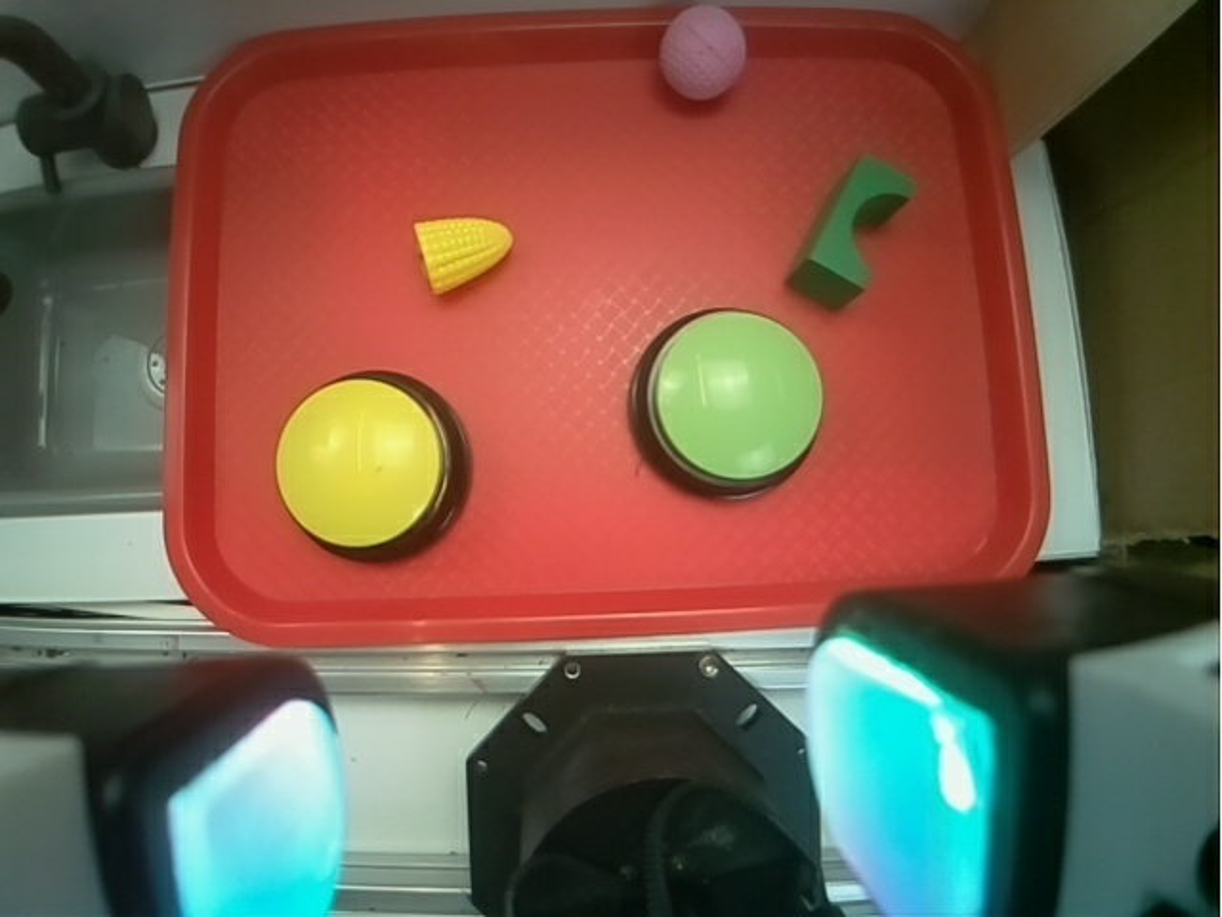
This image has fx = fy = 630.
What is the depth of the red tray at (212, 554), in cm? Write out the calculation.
Physical size: about 43.0 cm
Edges: (169, 342), (1027, 306)
Size in pixels = sqrt((1027 - 169)^2 + (342 - 306)^2) = 859 px
Depth = focal length * physical size / size in pixels = 630 * 43.0 / 859 = 31.5 cm
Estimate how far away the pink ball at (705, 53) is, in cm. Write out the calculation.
Physical size: about 4.2 cm
Edges: (659, 53), (745, 53)
Size in pixels = 745 - 659 = 86 px
Depth = focal length * physical size / size in pixels = 630 * 4.2 / 86 = 30.8 cm
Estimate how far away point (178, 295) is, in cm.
30.0
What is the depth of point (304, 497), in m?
0.268
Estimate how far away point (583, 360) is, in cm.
31.3
